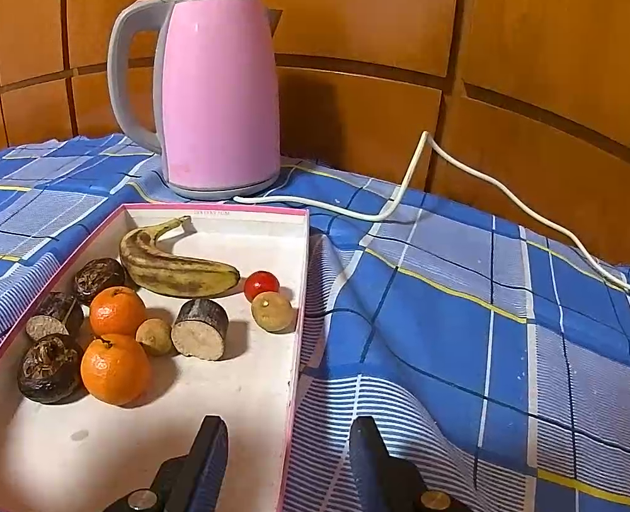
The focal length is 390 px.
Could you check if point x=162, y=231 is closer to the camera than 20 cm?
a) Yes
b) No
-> b) No
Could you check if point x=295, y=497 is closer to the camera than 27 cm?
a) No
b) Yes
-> b) Yes
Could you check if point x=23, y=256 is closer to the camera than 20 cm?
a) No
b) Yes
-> a) No
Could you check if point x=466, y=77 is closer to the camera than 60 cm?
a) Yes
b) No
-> a) Yes
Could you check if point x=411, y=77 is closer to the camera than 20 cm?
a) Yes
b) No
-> b) No
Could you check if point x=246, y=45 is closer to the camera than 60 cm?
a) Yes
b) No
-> a) Yes
